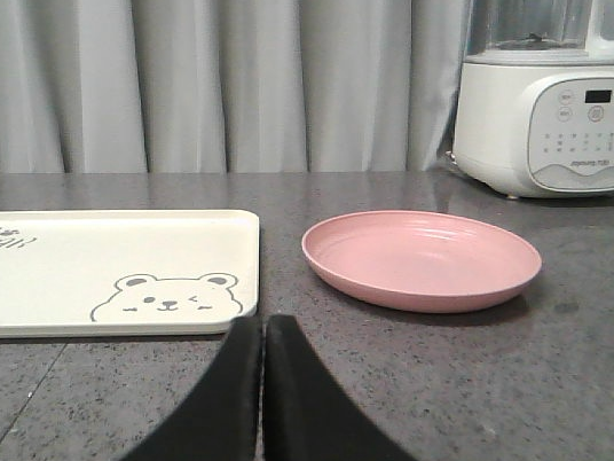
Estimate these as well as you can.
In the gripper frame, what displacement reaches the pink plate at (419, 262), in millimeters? right by 141, down by 151, forward by 358
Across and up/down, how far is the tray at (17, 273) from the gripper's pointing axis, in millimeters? left by 216, down by 159
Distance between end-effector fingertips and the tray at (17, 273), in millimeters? 445
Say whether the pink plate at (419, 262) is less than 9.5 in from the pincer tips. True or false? False.
